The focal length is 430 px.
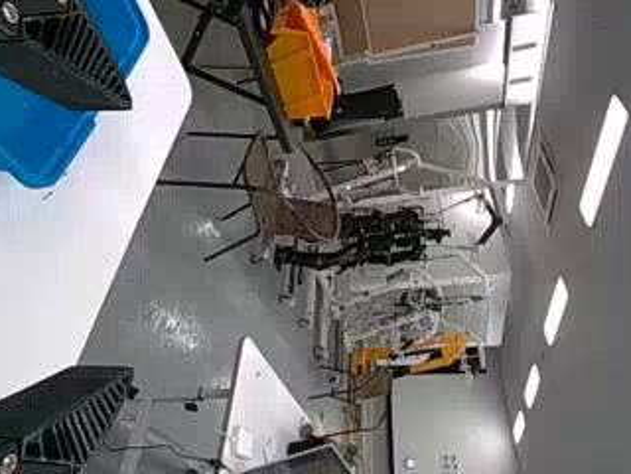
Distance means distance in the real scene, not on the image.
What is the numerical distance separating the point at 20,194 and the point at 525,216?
20.210 ft

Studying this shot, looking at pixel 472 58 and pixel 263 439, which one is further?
pixel 472 58

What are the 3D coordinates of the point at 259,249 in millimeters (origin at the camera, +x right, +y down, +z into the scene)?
(-416, 94, 3126)

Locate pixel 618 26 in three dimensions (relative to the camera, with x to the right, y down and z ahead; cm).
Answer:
(220.8, -154.0, 324.0)

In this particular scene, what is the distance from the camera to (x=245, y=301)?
9.466 feet

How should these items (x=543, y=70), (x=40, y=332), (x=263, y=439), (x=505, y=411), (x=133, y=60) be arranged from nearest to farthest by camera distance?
(x=40, y=332), (x=133, y=60), (x=263, y=439), (x=543, y=70), (x=505, y=411)

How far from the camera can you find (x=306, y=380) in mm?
4034

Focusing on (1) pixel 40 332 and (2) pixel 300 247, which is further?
(2) pixel 300 247

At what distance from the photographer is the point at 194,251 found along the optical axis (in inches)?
91.53

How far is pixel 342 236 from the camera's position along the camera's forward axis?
11.087 ft

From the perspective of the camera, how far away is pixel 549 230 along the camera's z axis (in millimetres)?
5113

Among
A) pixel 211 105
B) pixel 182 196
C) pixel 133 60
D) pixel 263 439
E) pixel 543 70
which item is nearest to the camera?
pixel 133 60

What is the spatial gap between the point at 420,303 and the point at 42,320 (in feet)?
13.501

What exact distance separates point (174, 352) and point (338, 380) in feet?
11.364

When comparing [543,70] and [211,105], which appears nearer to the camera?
[211,105]

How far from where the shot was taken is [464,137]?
5319 mm

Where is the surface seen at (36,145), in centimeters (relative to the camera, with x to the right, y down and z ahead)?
(-27.7, -9.1, 40.6)

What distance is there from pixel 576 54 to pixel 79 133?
178.88 inches

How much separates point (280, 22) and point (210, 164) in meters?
1.388

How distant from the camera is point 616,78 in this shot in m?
3.350

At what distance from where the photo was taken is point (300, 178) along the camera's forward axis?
4.313m

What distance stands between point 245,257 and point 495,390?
638.5cm

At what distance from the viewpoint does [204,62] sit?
2.434 metres
